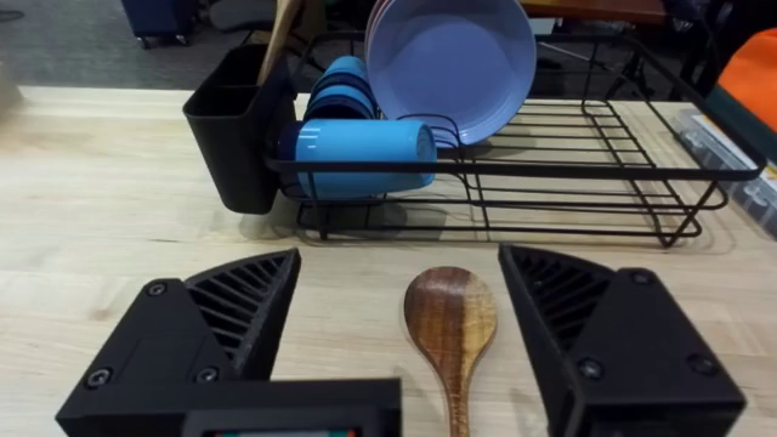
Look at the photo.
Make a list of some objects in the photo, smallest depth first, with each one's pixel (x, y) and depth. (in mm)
- black utensil holder: [232, 119]; 327 mm
- wooden spoon: [451, 313]; 335 mm
- blue cup: [318, 140]; 373 mm
- clear plastic box: [758, 198]; 429 mm
- wooden spoon: [288, 16]; 429 mm
- blue cup: [344, 91]; 439 mm
- blue plate: [470, 62]; 487 mm
- orange and black bag: [744, 94]; 527 mm
- black dish rack: [589, 152]; 535 mm

